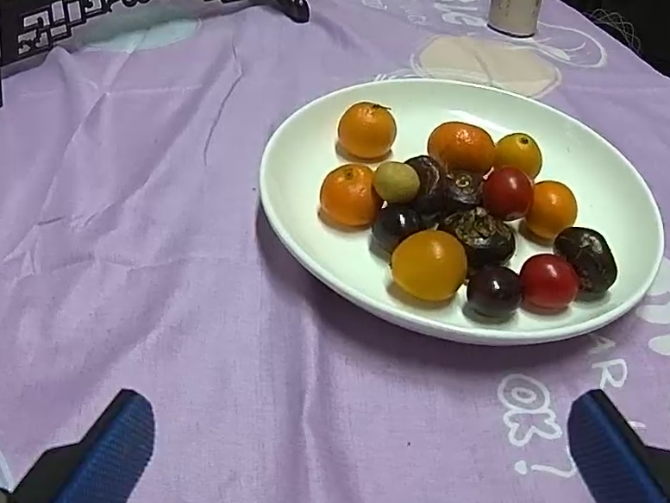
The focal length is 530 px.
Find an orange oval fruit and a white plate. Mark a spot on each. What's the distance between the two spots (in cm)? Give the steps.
Orange oval fruit: at (366, 134), depth ≈ 35.1 cm
White plate: at (619, 208), depth ≈ 33.1 cm
Offset in the image plane ≈ 18.0 cm
Depth offset = 35.1 - 33.1 = 2.0 cm
Distance = sqrt(offset in the image plane^2 + depth offset^2) = sqrt(18.0^2 + 2.0^2) = 18.1 cm
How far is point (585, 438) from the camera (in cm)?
10.5
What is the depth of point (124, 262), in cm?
28.6
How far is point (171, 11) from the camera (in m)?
0.580
